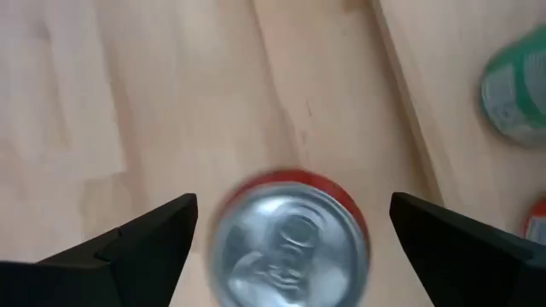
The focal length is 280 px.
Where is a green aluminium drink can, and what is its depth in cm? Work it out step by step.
Location: (514, 80)
Edges: (513, 43), (513, 139)
Span in pixels = 139 - 43 = 96 px
Real span: about 5.3 cm
Distance from the camera = focal length * real span / span in pixels = 280 * 5.3 / 96 = 15.5 cm
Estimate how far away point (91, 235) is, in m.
0.22
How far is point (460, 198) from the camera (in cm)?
16.1
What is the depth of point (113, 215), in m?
0.22
